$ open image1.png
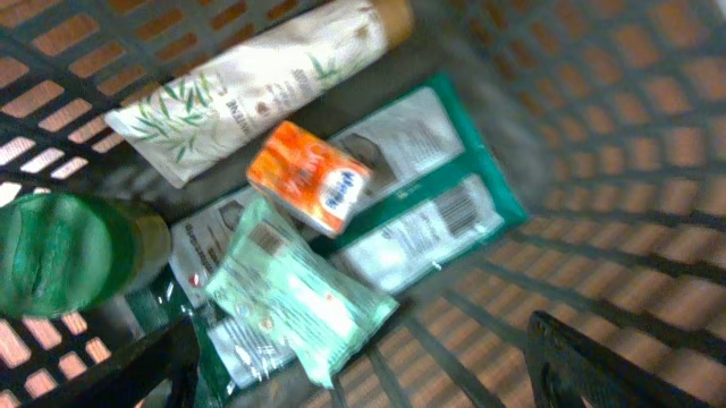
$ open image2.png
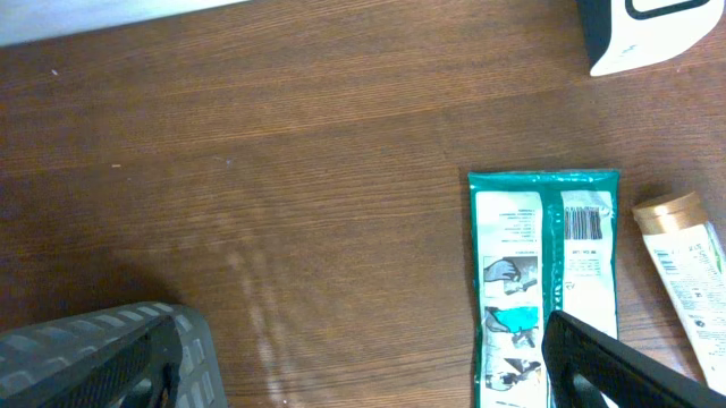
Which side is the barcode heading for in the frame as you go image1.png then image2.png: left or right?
right
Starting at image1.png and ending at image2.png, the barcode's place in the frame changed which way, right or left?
right
